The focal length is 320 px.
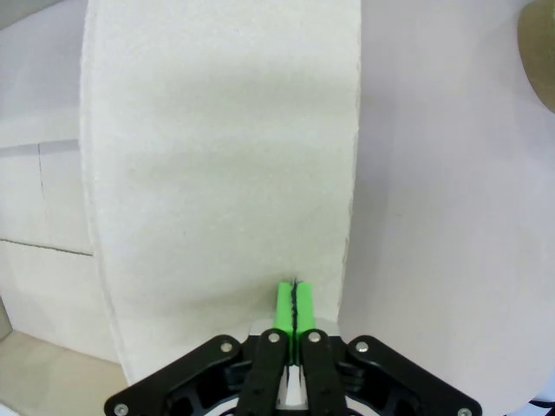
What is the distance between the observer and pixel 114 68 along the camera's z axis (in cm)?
12.7

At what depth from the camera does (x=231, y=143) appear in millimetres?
140

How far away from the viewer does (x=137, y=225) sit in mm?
150

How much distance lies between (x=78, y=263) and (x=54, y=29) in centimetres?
20.7

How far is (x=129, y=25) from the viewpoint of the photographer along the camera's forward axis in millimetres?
120

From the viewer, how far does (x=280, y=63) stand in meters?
0.130

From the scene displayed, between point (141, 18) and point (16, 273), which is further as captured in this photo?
point (16, 273)

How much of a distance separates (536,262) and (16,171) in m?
0.481

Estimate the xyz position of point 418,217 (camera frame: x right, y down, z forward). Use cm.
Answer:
(10.5, 0.1, 20.5)

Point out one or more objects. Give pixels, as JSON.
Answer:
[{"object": "tape roll", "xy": [540, 34]}]

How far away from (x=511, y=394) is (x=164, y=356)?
388mm

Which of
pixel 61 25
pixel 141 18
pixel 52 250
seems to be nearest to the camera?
pixel 141 18

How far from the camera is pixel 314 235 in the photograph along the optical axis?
0.507ft

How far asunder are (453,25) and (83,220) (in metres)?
0.320

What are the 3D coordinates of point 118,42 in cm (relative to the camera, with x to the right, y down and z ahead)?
(-7.2, -8.4, 12.3)

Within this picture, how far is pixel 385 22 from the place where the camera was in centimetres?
17.0

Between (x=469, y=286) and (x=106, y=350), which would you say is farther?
(x=106, y=350)

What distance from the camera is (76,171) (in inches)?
8.56
